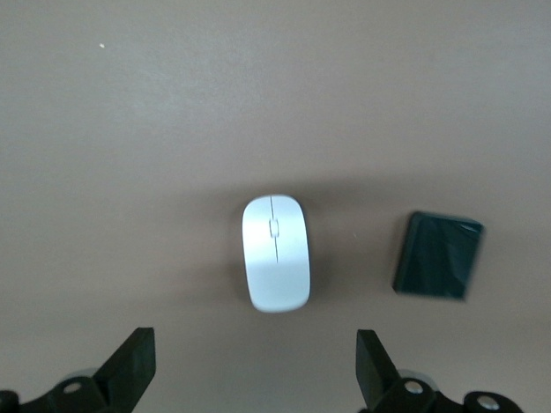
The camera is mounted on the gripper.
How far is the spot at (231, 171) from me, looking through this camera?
It's roughly 31.2 cm from the lens.
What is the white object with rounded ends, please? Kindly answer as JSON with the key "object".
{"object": "computer mouse"}
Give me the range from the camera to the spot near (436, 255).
Approximately 33.4 cm.
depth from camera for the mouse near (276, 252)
That's 31.1 cm.
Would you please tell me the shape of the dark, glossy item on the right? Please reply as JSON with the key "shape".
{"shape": "rectangular"}
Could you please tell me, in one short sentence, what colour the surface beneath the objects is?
The surface is a greyish beige.
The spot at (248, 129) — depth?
Close to 30.5 cm.
